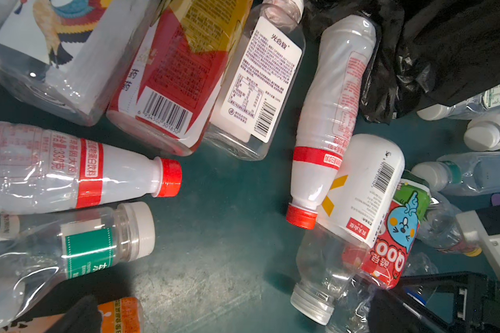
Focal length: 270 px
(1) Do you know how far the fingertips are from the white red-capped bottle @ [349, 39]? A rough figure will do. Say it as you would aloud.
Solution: twenty-five centimetres
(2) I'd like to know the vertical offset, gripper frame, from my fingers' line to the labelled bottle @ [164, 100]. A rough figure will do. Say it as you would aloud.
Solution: up four centimetres
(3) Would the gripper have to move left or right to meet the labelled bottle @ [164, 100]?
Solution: left
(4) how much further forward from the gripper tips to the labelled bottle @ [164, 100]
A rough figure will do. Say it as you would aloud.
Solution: ten centimetres
